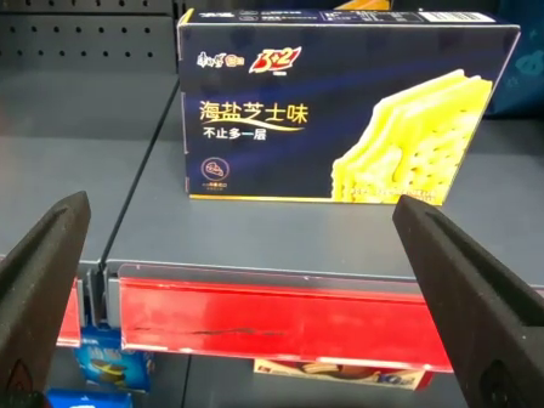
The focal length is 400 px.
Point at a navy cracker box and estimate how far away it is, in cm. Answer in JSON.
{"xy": [335, 97], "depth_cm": 21.4}
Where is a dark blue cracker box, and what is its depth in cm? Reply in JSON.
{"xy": [117, 368], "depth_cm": 54.4}
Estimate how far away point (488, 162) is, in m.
0.29
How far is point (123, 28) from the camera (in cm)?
42.9
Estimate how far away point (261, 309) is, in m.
0.21
